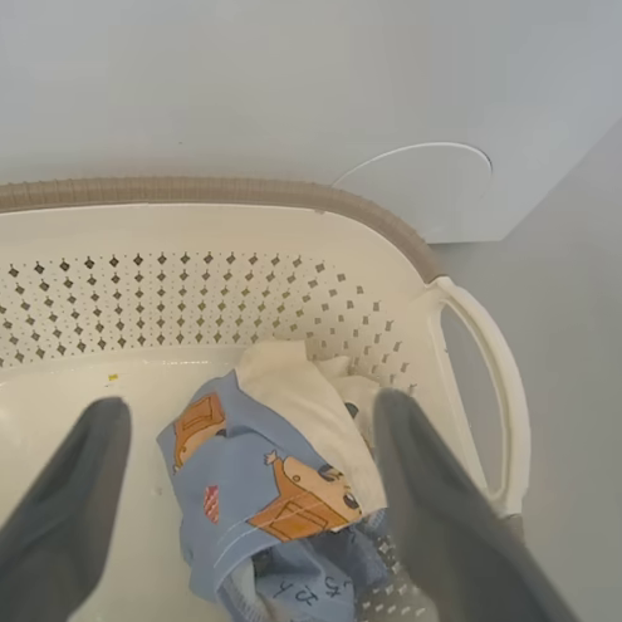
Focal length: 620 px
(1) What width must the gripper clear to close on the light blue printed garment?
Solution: roughly 86 mm
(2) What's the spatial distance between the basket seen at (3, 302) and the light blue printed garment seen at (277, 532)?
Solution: Around 190 mm, point to point.
